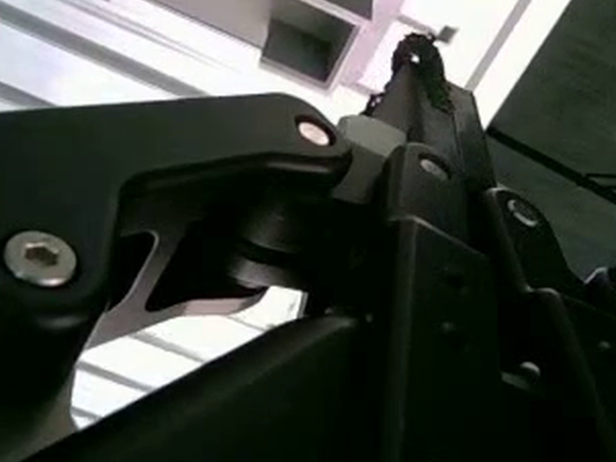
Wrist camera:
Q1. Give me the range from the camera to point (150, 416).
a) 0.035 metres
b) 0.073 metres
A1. b

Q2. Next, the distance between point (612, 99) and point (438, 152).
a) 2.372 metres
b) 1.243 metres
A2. b

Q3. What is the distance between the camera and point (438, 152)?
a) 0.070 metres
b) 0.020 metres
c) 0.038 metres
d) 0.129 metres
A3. d

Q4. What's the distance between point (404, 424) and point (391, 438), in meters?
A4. 0.002 metres

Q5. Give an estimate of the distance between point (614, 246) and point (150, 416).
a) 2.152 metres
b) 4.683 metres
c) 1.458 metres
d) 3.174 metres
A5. c

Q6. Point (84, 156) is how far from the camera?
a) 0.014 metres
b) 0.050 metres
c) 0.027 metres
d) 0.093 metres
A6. d

